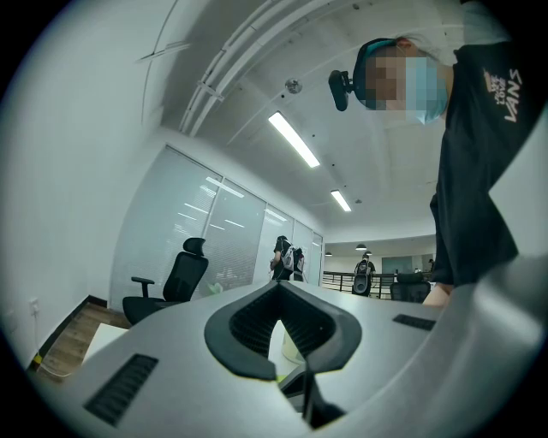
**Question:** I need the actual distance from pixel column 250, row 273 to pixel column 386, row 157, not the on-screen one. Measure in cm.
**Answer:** 410 cm

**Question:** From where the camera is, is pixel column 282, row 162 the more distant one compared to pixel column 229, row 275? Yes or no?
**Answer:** yes

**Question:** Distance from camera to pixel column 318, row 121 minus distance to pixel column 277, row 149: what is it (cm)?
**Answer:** -73 cm

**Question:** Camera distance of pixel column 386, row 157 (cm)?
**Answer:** 244 cm

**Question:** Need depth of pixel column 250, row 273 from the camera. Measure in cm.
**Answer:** 231 cm

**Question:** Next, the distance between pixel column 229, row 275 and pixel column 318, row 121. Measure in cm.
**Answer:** 333 cm

